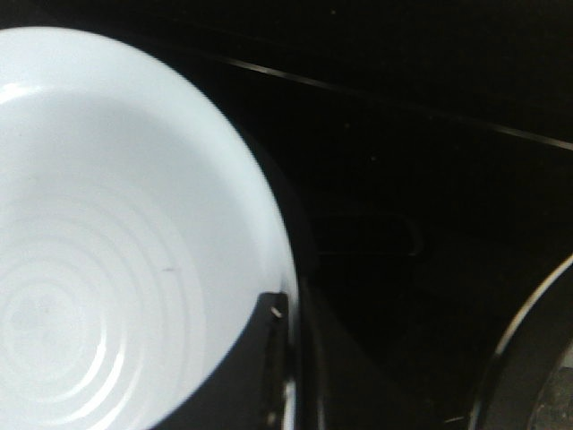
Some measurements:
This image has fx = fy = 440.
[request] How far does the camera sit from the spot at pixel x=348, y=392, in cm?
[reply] 7.0 centimeters.
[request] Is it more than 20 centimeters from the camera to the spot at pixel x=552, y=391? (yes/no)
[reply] No.
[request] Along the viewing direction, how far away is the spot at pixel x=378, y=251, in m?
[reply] 0.132 meters.
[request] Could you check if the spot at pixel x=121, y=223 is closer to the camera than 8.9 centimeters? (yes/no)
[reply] No.
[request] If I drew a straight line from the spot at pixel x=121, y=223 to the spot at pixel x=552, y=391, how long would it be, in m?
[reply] 0.128 meters.
